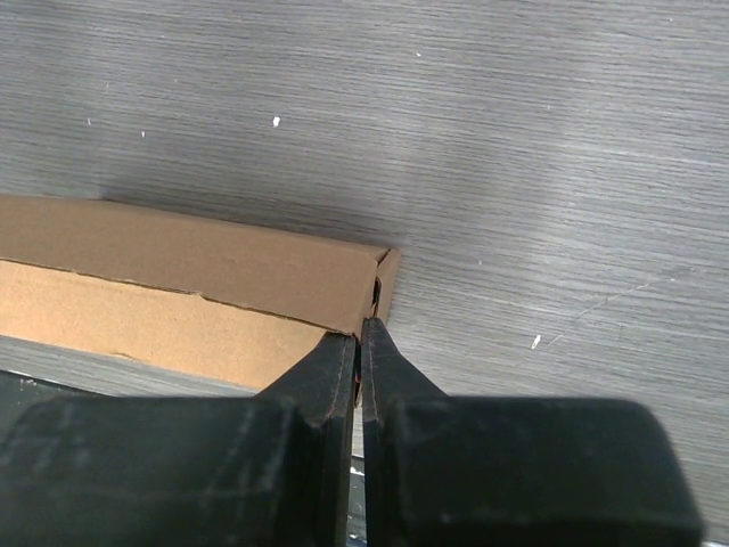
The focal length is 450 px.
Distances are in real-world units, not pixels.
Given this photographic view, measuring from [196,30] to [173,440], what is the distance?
26.1cm

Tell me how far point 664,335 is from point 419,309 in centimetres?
12.9

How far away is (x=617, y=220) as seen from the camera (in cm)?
22.4

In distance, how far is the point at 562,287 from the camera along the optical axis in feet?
0.77

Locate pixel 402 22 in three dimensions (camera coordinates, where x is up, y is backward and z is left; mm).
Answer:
(125, -221, -18)

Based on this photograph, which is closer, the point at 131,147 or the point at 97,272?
the point at 97,272

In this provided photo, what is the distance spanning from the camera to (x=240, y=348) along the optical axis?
5.66 inches

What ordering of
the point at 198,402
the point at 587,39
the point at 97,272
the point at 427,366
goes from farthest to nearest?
1. the point at 427,366
2. the point at 587,39
3. the point at 97,272
4. the point at 198,402

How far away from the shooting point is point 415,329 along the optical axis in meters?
0.25

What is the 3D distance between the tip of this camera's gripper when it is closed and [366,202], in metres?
0.11

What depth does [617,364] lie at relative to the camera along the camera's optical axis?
0.24m

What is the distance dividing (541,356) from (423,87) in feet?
0.51

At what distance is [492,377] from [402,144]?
0.453 ft

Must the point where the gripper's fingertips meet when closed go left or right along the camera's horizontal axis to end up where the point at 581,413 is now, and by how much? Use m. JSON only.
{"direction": "right", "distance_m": 0.020}

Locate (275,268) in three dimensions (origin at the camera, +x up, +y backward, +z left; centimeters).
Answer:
(0.2, -15.2, 3.1)

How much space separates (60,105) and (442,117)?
221mm

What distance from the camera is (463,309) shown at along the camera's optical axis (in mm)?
246

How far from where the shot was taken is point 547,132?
0.22 m

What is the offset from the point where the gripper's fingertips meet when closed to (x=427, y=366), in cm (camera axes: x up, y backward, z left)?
(-3.6, -10.7, -3.8)

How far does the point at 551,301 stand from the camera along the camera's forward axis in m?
0.24

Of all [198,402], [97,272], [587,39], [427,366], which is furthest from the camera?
[427,366]

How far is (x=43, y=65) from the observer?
0.26m

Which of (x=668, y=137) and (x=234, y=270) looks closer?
(x=234, y=270)

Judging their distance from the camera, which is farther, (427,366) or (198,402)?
(427,366)

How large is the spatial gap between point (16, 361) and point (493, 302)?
31.8cm

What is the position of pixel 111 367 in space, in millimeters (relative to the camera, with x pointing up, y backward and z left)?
(-62, -291, 168)

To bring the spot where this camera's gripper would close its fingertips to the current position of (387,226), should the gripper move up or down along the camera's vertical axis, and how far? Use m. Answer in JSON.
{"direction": "up", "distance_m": 0.043}
